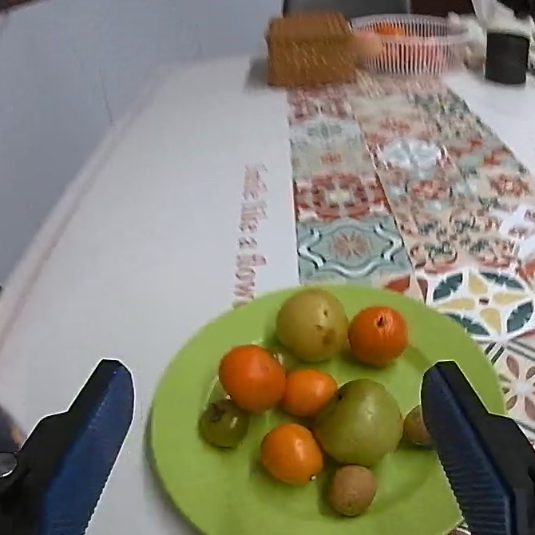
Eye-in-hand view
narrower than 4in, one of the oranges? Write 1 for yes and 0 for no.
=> 1
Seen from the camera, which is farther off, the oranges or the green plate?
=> The oranges.
